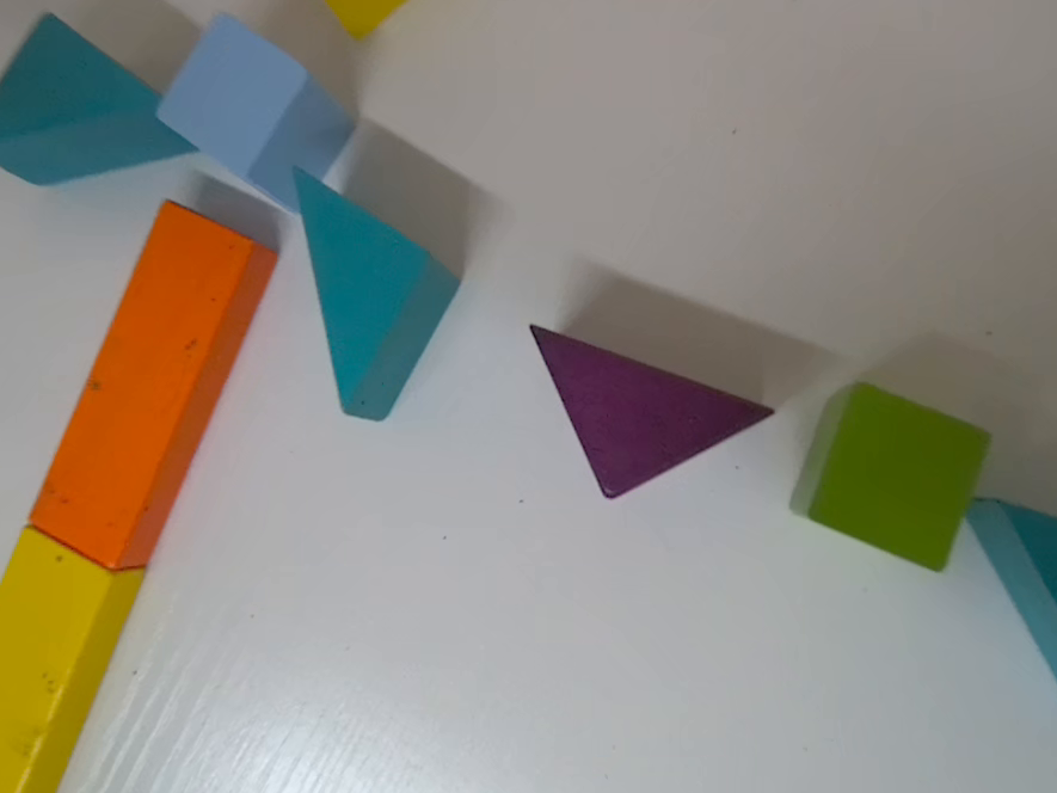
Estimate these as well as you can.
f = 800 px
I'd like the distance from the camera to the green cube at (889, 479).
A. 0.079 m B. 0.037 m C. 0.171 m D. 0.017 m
C. 0.171 m
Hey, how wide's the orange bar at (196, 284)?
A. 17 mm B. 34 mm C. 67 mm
B. 34 mm
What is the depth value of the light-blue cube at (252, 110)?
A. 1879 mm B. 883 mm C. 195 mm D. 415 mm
C. 195 mm
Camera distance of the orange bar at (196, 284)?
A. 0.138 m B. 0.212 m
B. 0.212 m
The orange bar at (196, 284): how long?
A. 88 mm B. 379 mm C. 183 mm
A. 88 mm
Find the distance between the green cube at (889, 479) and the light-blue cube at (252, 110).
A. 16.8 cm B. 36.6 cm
A. 16.8 cm
